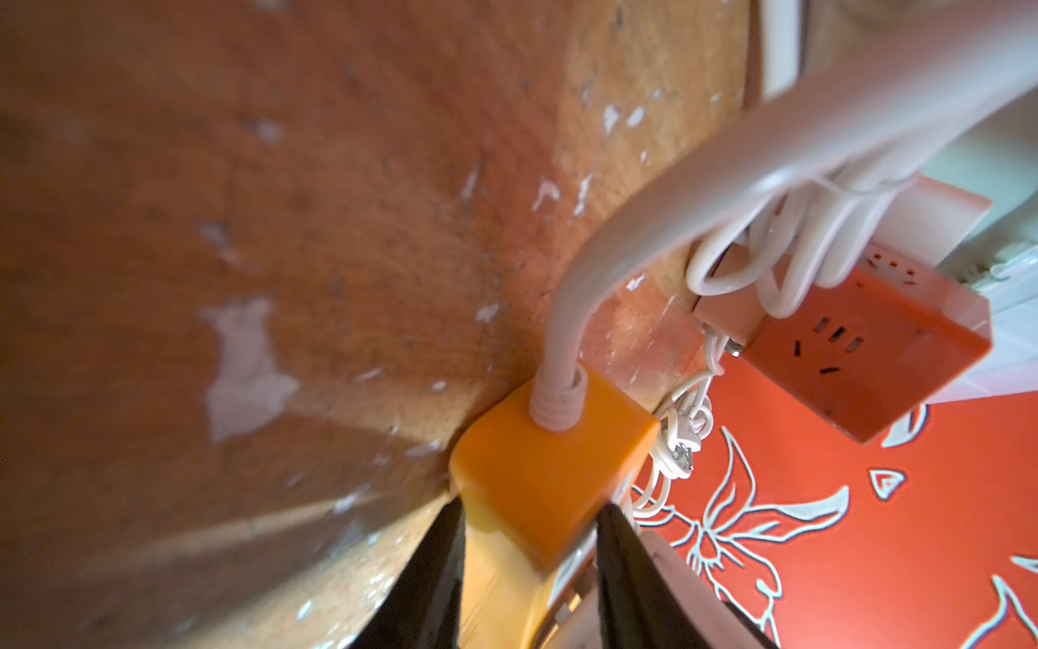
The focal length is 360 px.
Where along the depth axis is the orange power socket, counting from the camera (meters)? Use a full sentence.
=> The range from the camera to the orange power socket is 0.152m.
